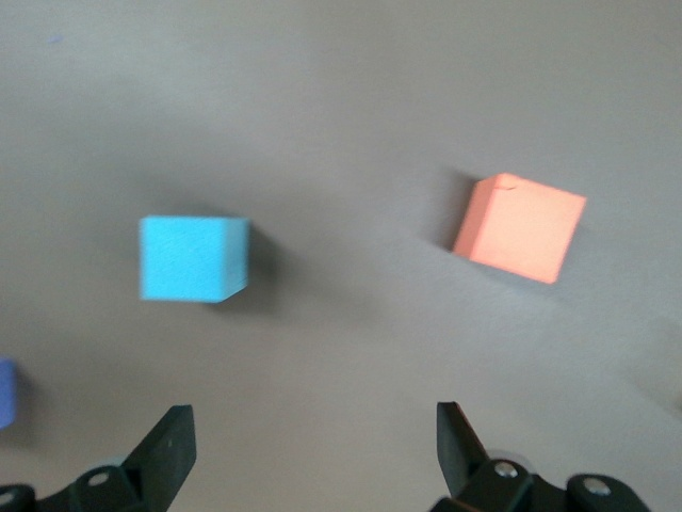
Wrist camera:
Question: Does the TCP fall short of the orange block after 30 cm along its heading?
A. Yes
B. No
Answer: B

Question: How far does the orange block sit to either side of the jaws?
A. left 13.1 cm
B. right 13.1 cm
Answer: B

